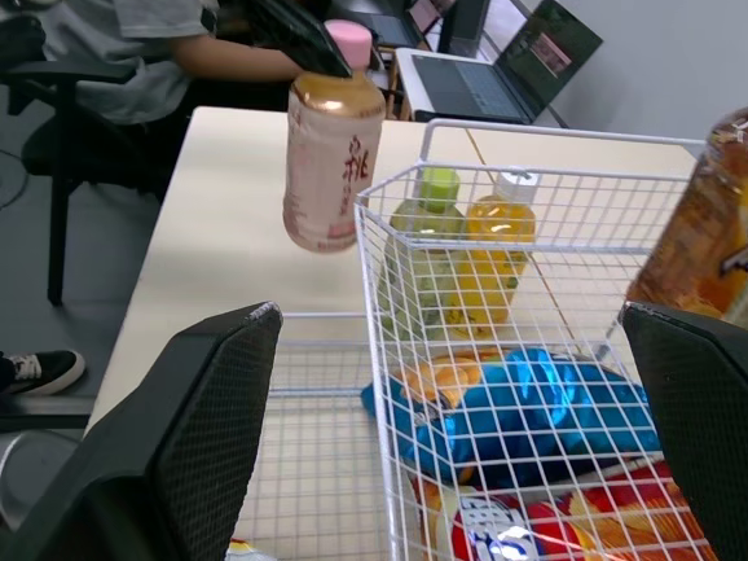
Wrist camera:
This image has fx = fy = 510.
Prompt: Left or right: which direction should I push the laptop to close its gap with the photo's centre line? Format: JSON
Response: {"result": "left"}

Prompt: Which side should I shove the white cap at (515,187) from, right or left, so it slides out of the frame across the more distant side edge? Format: JSON
Response: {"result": "right"}

Prompt: If the photo is cropped starting at the upper edge, would the laptop be removed before the green cap at (438,187)? Format: JSON
Response: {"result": "yes"}

Prompt: Does the white cap at (515,187) appear somewhere other than right of the photo's centre? Format: JSON
Response: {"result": "no"}

Prompt: To focus on the laptop instead of the green cap at (438,187), should a photographer set the lens farther or nearer? Format: JSON
Response: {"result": "farther"}

Prompt: If a torch held at the camera lights two identical objects, which ends up lit more weakly, the green cap at (438,187) or the laptop? Format: JSON
Response: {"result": "the laptop"}

